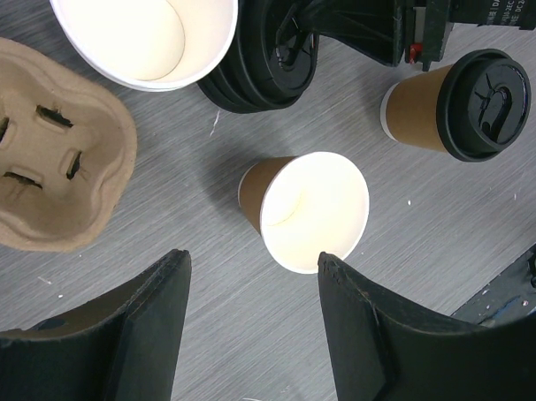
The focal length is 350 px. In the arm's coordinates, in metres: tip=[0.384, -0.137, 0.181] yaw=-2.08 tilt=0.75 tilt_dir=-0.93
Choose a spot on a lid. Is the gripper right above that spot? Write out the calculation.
Lid: at (485, 96)
Going straight down, the gripper lands at: (187, 199)
Offset right in the image ≈ 0.214 m
Offset up in the image ≈ 0.083 m
Image right, in the arm's axes = (cos(yaw), sin(yaw)) = (cos(-2.08), sin(-2.08)) = (-0.487, -0.873)
Image up, in the arm's axes = (-sin(yaw), cos(yaw)) = (0.873, -0.487)
Move = offset right × image right + offset up × image up = 0.214 × (-0.487, -0.873) + 0.083 × (0.873, -0.487) = (-0.032, -0.227) m
New position = tip + move = (0.384, -0.137) + (-0.032, -0.227) = (0.352, -0.364) m
Distance to move = √((-0.032)² + (-0.227)²) = 0.229 m
Lined up (within 0.02 m)? 0.229 ≥ 0.02, so no
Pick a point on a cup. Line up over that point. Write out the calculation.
Cup: at (306, 203)
Going straight down, the gripper lands at: (187, 199)
Offset right in the image ≈ 0.106 m
Offset up in the image ≈ -0.008 m
Image right, in the arm's axes = (cos(yaw), sin(yaw)) = (cos(-2.08), sin(-2.08)) = (-0.487, -0.873)
Image up, in the arm's axes = (-sin(yaw), cos(yaw)) = (0.873, -0.487)
Move = offset right × image right + offset up × image up = 0.106 × (-0.487, -0.873) + (-0.008) × (0.873, -0.487) = (-0.059, -0.089) m
New position = tip + move = (0.384, -0.137) + (-0.059, -0.089) = (0.325, -0.226) m
Distance to move = √((-0.059)² + (-0.089)²) = 0.107 m
Lined up already (within 0.02 m)? 0.107 ≥ 0.02, so no
